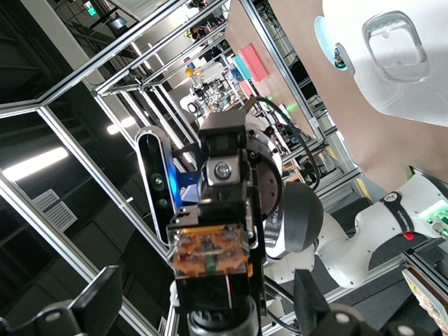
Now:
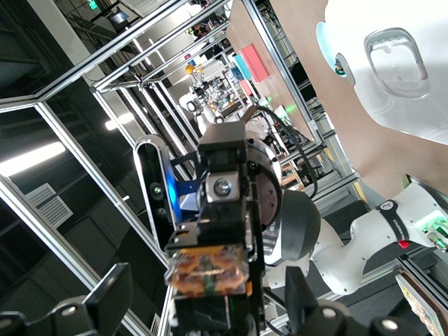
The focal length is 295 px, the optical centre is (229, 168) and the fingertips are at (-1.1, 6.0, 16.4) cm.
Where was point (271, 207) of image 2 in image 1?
[272, 197]
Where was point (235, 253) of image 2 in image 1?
[236, 233]
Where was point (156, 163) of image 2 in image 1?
[157, 153]
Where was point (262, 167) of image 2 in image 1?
[262, 156]
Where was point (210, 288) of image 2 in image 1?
[211, 268]
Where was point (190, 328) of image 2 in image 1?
[192, 308]
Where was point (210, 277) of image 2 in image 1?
[211, 257]
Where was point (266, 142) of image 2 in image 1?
[266, 133]
